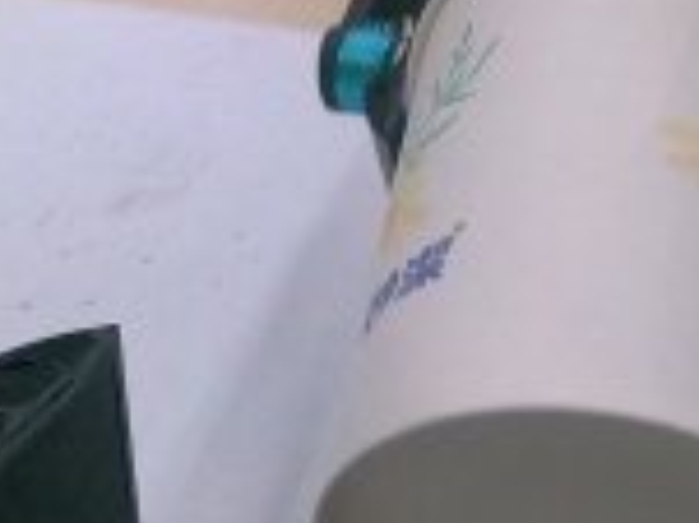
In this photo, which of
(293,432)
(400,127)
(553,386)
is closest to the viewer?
(553,386)

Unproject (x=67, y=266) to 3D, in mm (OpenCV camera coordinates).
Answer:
(-93, 2, 342)

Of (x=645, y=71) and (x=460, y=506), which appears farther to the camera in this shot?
(x=645, y=71)

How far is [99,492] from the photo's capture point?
9.6 centimetres

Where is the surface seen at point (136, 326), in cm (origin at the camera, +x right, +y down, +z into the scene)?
(-6.5, 2.1, 31.8)

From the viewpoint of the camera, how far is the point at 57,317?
320mm

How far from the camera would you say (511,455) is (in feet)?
0.30

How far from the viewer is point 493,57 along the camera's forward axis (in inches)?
5.18

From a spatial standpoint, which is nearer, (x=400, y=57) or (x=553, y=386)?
(x=553, y=386)

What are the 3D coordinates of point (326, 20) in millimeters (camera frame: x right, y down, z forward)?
(-10, -121, 528)

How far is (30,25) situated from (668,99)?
427mm

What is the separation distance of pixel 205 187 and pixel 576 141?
28.3 centimetres

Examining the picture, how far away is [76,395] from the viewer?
0.09m

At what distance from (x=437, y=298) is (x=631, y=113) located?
0.03 metres

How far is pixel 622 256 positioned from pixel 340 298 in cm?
23.6

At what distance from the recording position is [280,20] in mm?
526

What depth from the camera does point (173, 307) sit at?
0.33m

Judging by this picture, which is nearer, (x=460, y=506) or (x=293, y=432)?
(x=460, y=506)

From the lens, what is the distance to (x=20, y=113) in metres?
0.42

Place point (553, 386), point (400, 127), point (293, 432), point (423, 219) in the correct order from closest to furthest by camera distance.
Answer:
point (553, 386)
point (423, 219)
point (400, 127)
point (293, 432)

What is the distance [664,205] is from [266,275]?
0.799 ft

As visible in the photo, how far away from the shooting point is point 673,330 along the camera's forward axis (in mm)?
93

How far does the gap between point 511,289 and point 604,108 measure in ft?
0.10
